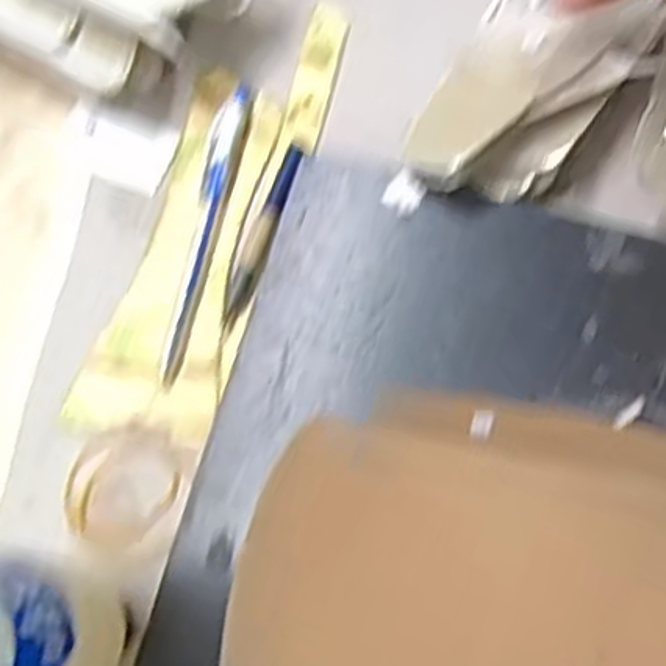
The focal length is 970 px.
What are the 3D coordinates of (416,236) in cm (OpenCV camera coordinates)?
(3.6, -4.0, 40.5)

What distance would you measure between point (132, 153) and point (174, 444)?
134 mm

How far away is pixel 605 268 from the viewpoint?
1.265ft

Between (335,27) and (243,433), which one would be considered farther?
(335,27)

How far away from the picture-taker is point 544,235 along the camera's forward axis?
1.299 ft

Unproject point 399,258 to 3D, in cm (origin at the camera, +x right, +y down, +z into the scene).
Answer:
(2.9, -3.0, 40.5)

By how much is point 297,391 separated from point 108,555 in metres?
0.104

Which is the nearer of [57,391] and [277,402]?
[277,402]

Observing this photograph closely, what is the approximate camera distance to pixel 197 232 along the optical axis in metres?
0.446

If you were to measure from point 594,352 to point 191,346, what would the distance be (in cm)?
17.4

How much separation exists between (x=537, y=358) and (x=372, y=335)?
2.66 inches

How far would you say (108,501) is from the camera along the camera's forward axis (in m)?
0.423

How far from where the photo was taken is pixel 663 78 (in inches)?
15.87

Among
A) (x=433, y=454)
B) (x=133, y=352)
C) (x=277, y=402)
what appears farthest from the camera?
(x=133, y=352)

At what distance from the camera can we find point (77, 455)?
16.97 inches

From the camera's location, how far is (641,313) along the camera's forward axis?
379 mm

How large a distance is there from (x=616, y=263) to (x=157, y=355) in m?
0.201

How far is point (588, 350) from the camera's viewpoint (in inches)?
14.99

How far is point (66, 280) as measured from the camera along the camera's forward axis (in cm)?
45.8

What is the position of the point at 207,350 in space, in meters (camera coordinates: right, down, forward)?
(-0.053, 0.008, 0.434)

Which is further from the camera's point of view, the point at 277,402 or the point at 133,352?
the point at 133,352

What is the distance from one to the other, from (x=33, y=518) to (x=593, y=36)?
303mm

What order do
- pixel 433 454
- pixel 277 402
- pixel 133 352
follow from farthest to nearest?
pixel 133 352 → pixel 277 402 → pixel 433 454
